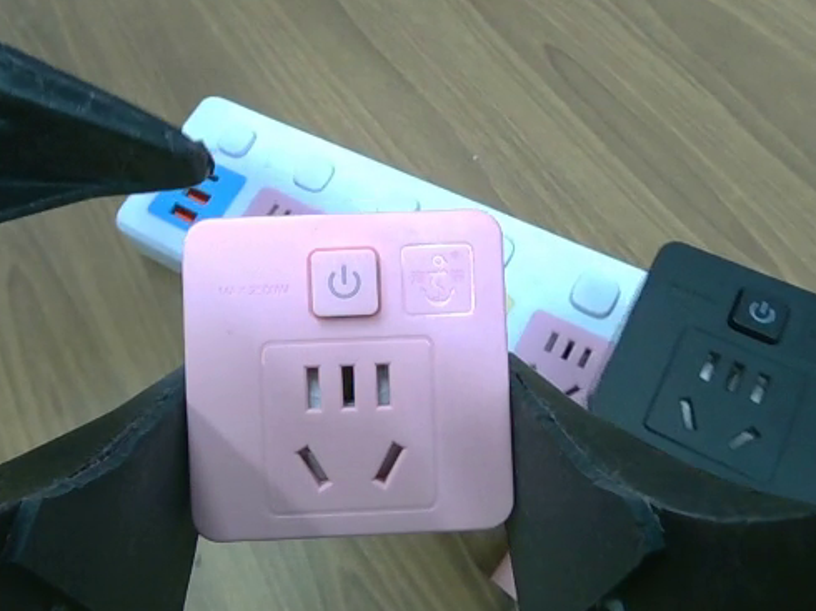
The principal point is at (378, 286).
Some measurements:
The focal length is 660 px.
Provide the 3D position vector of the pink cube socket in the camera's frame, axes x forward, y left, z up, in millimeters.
[117, 5, -9]

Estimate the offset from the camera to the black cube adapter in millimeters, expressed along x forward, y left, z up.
[167, -92, -22]

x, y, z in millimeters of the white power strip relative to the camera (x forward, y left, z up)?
[284, 43, 51]

